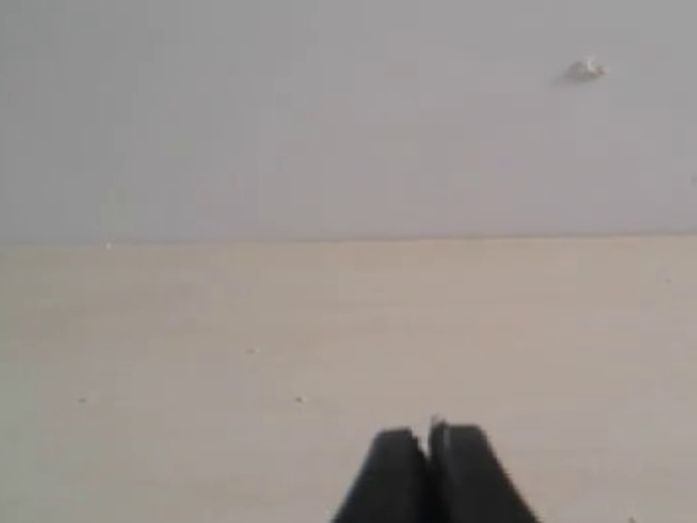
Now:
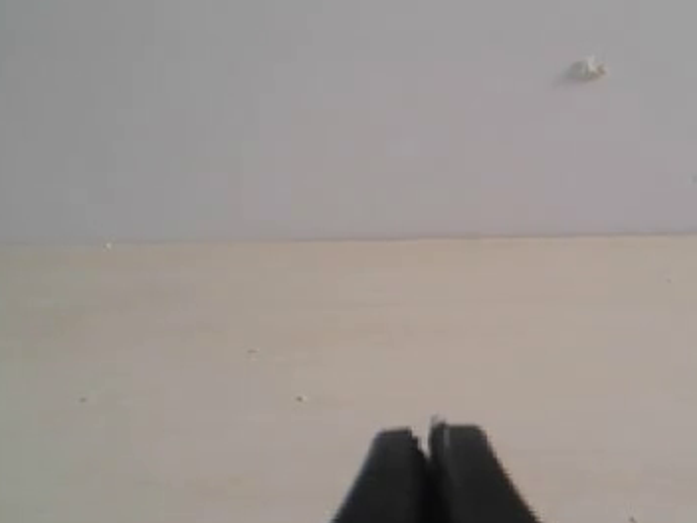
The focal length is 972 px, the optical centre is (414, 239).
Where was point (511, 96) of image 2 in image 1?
[511, 96]
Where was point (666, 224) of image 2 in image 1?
[665, 225]
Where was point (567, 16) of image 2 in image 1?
[566, 17]
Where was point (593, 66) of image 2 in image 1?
[591, 66]
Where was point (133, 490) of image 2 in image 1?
[132, 490]
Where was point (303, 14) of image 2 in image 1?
[303, 15]
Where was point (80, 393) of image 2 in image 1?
[78, 393]
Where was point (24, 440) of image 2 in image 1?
[23, 441]
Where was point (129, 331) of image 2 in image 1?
[128, 332]
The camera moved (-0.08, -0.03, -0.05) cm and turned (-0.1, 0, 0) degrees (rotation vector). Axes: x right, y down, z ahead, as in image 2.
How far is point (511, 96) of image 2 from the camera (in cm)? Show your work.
Same point in image 1: (511, 96)
Lens distortion: small
With the camera's turn undone = (511, 96) rotated by (0.1, 0, 0) degrees = (511, 94)
Disparity in y = 94 - 96 = -2 px, too small to triangulate
Depth by eye: about 66.0 cm
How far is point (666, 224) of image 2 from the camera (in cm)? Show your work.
Same point in image 1: (665, 225)
Lens distortion: small
With the camera's turn undone = (665, 225) rotated by (0.1, 0, 0) degrees = (665, 223)
Disparity in x = 665 - 666 = -1 px, too small to triangulate
Depth by eye: about 71.5 cm
